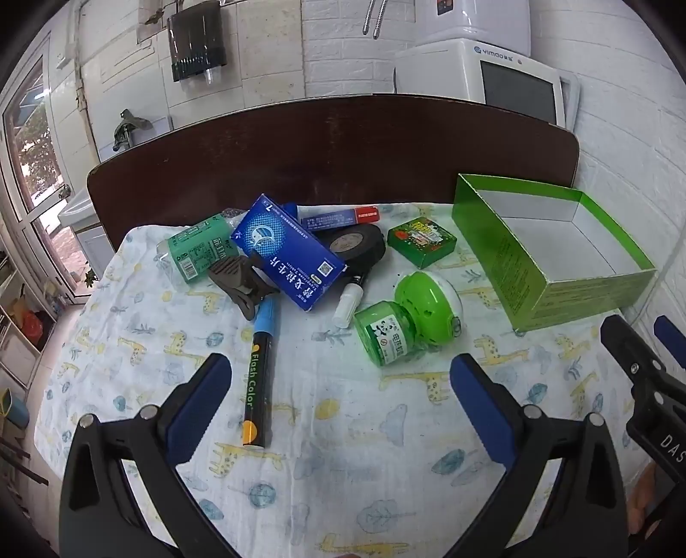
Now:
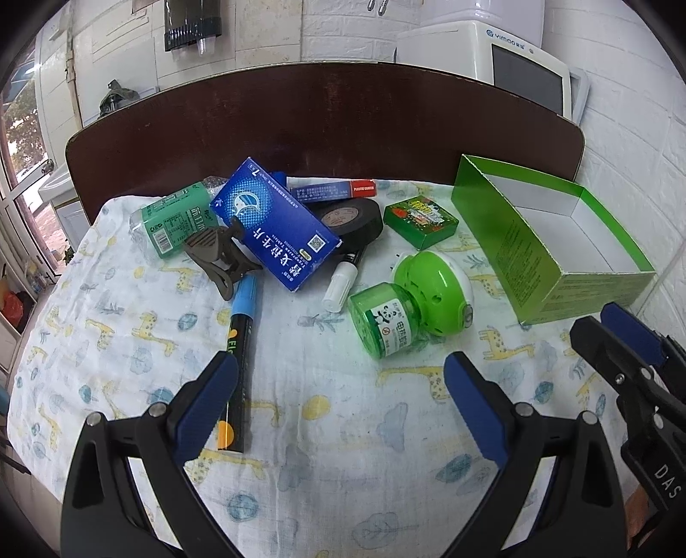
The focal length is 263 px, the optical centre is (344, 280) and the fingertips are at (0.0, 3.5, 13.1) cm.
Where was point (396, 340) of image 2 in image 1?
[393, 350]
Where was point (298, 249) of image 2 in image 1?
[309, 274]
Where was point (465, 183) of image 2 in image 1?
[463, 201]
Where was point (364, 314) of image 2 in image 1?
[365, 328]
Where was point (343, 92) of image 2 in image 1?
[344, 124]
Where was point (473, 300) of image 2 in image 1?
[462, 313]
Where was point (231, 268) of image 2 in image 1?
[252, 292]
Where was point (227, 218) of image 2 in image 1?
[247, 249]
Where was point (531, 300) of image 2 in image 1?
[522, 308]
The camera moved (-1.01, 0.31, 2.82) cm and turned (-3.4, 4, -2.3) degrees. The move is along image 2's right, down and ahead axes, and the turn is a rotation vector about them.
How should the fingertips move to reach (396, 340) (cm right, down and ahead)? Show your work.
In image 1: (393, 350)
Lens distortion: small
Without the rotation = (393, 350) rotated by (3.4, -4, 2.3) degrees = (371, 334)
Parallax in x = 371 - 396 = -25 px
Pixels from centre = 371 - 344 = 27 px
Depth = (focal length × move right - pixels from centre × move ahead) / parallax = (263 × (-1.01) - 27 × 2.82) / (-25) = (-265.63 - 76.14) / (-25) = -341.77 / (-25) = 13.7 cm
Right of the camera ≈ 2.8 cm
Down from the camera ≈ 3.3 cm
From the fingertips = (right, down, depth) - fingertips = (2.8, 3.3, 13.7) - (0.0, 3.5, 13.1) = (2.8, -0.2, 0.6) cm
Is that point where the fingertips would close? maybe
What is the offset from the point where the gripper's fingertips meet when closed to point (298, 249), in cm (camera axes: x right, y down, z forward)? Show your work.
In image 1: (309, 274)
Lens distortion: small
Without the rotation = (309, 274) rotated by (3.4, -4, 2.3) degrees = (291, 256)
Parallax in x = 291 - 298 = -7 px, too small to triangulate
Depth by eye ≈ 18.9 cm
Right of the camera = (x - centre x) × depth / focal length = (298 - 344) × 18.9 / 263 = -3.3 cm
Down from the camera = (y - centre y) × depth / focal length = (249 - 280) × 18.9 / 263 = -2.2 cm
From the fingertips = (right, down, depth) - fingertips = (-3.3, -2.2, 18.9) - (0.0, 3.5, 13.1) = (-3.3, -5.7, 5.8) cm
Is that point where the fingertips would close? no
